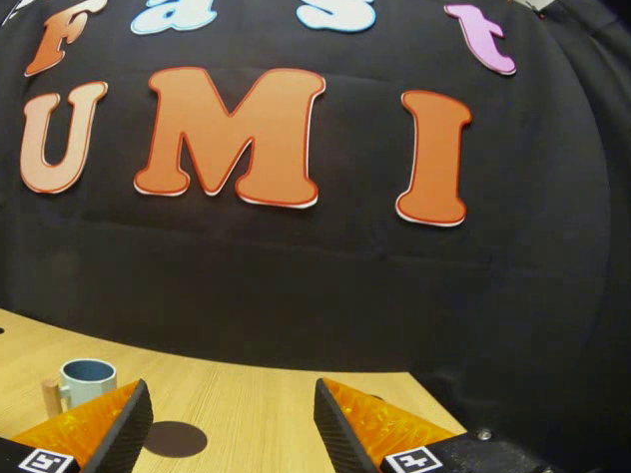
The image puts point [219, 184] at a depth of 52.5 cm.
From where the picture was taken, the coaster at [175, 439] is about 28.8 cm away.
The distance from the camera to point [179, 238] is 53.4 cm.
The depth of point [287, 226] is 54.6 cm.
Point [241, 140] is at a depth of 51.8 cm.
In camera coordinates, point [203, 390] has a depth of 43.5 cm.
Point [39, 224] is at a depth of 50.6 cm.
